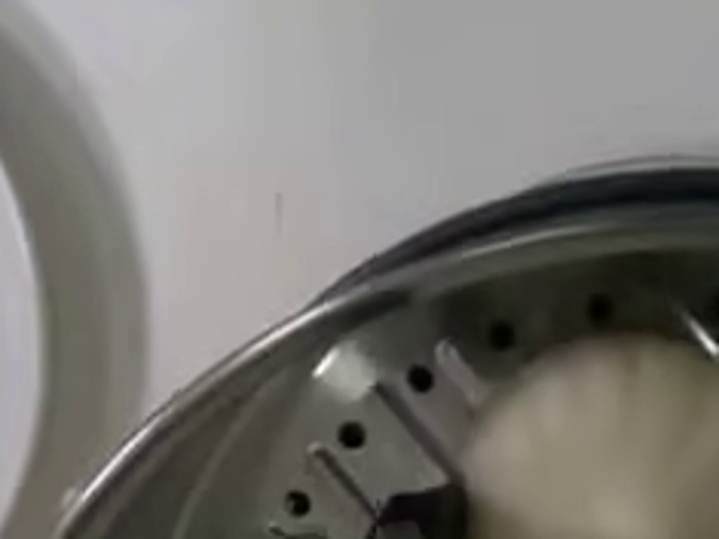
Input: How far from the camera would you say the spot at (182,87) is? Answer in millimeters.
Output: Somewhere near 402 mm.
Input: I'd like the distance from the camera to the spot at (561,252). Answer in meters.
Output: 0.162 m or so.
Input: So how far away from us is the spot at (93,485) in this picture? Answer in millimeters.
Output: 189 mm from the camera.
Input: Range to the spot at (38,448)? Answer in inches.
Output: Depth: 17.5 in.
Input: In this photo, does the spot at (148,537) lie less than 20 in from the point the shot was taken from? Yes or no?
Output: Yes.
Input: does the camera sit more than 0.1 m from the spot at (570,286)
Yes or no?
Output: Yes.
